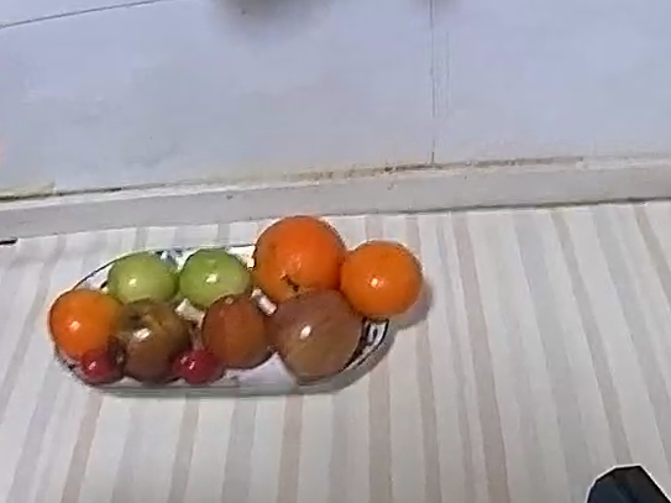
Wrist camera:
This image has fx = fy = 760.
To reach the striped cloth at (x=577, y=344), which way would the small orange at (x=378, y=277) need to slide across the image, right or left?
right

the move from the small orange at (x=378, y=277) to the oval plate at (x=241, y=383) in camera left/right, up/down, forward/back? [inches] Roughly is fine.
left: 4 in, down: 3 in, forward: 1 in

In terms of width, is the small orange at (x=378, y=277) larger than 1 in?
yes

